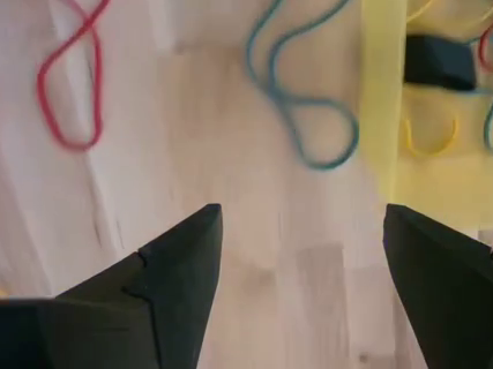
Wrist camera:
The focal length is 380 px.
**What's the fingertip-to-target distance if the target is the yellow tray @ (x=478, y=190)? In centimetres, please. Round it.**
Roughly 16 cm.

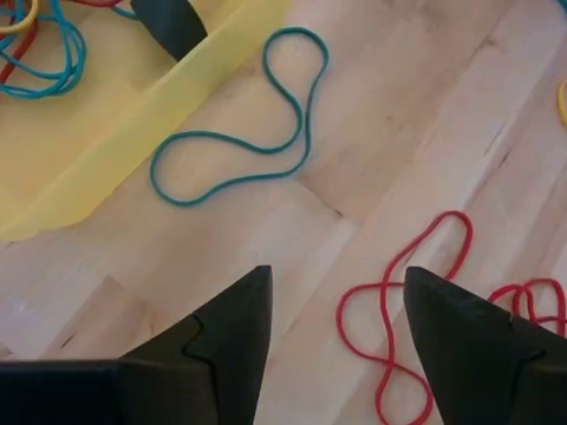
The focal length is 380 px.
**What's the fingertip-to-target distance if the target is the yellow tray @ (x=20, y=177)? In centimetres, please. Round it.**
Roughly 16 cm.

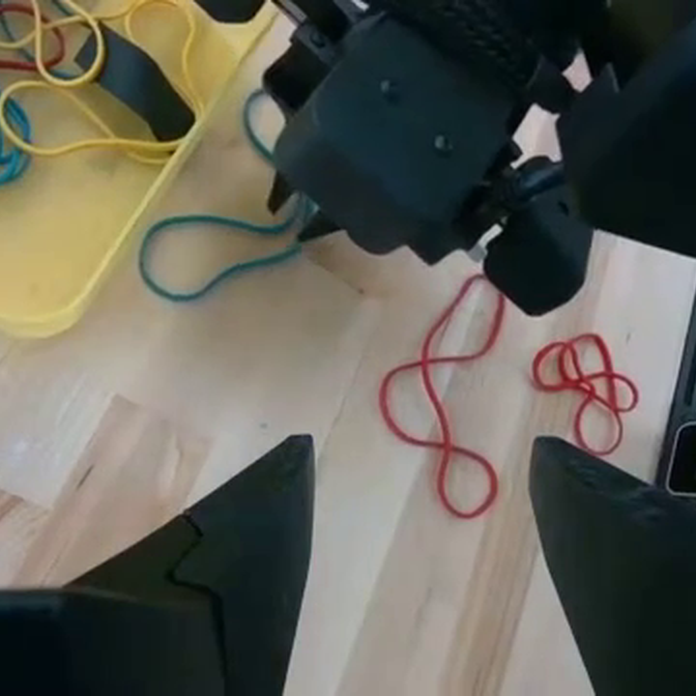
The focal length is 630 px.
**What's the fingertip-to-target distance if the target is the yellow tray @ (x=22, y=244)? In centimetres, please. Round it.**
Roughly 20 cm.

